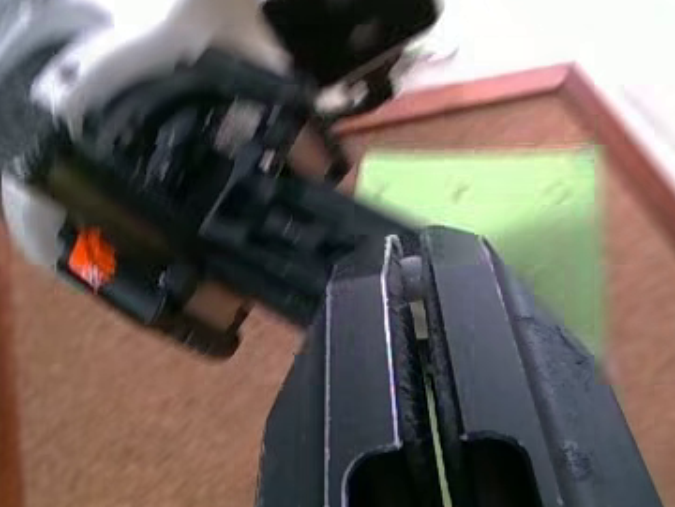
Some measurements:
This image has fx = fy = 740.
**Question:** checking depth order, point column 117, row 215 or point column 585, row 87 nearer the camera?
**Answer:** point column 117, row 215

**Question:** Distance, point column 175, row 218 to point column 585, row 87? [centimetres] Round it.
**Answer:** 30

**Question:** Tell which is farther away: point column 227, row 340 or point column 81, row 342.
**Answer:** point column 81, row 342

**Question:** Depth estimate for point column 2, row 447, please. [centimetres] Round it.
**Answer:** 25

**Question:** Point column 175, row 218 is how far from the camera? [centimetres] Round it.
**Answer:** 15

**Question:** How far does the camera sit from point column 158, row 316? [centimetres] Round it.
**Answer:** 16

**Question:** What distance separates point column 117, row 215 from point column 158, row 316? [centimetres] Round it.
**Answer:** 2

